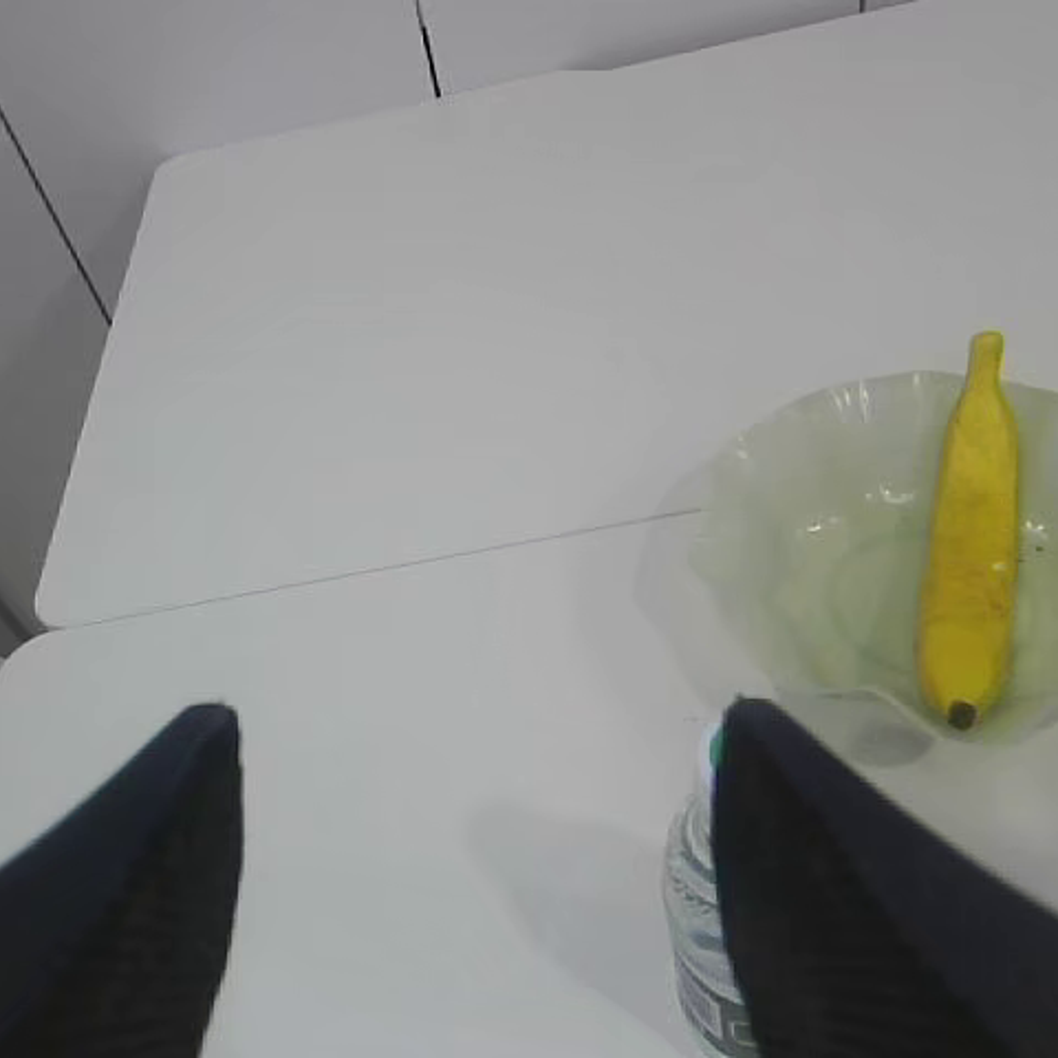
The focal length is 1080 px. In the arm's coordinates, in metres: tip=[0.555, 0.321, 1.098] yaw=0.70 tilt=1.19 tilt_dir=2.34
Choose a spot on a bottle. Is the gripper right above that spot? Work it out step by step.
Bottle: at (702, 935)
Where the gripper would land: below the picture
Offset right in the picture: about 0.038 m
Offset up in the picture: about 0.083 m
Picture right, in the arm's axes = (cos(yaw), sin(yaw)) = (cos(0.70), sin(0.70)) = (0.765, 0.644)
Picture up, in the arm's axes = (-sin(yaw), cos(yaw)) = (-0.644, 0.765)
Move = offset right * picture right + offset up * picture up = 0.038 * (0.765, 0.644) + 0.083 * (-0.644, 0.765) = (-0.024, 0.088) m
Target = tip + move = (0.555, 0.321) + (-0.024, 0.088) = (0.531, 0.409) m
Distance to move = sqrt((-0.024)^2 + 0.088^2) = 0.091 m
Lined up (within 0.02 m)? 0.091 >= 0.02, so no
